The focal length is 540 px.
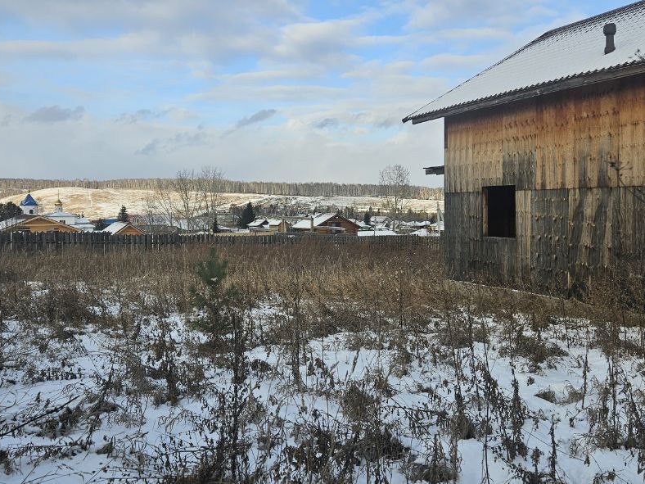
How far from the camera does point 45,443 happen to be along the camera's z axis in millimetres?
4051

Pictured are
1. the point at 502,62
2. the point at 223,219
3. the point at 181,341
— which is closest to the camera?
the point at 181,341

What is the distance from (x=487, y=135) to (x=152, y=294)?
23.3 ft

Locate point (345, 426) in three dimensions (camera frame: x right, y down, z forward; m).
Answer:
(0.16, 1.29, 3.83)

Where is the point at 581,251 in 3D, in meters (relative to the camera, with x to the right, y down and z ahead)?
(4.14, 0.14, 8.83)

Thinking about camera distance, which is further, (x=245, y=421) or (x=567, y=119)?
(x=567, y=119)

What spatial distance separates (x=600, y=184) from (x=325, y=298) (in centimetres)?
485

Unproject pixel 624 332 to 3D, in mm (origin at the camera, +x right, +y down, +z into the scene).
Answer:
(3436, 1034, 6297)

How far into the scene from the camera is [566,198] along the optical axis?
29.8 ft

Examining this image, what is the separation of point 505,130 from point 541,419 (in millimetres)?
6768

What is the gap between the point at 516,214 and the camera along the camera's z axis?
33.2 feet

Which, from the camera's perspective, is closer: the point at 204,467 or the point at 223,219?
the point at 204,467

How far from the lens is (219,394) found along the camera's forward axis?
180 inches

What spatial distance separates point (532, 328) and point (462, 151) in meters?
5.06

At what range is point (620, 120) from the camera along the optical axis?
8209mm

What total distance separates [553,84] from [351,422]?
6773 millimetres

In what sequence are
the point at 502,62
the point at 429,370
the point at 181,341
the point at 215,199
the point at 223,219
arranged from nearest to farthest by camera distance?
the point at 429,370 < the point at 181,341 < the point at 502,62 < the point at 215,199 < the point at 223,219

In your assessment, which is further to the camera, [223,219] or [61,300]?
[223,219]

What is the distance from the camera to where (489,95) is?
982 centimetres

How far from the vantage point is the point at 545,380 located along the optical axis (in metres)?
5.59

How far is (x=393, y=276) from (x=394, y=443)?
7.89m

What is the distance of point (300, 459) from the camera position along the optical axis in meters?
3.48

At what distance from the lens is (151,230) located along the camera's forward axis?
6091 cm
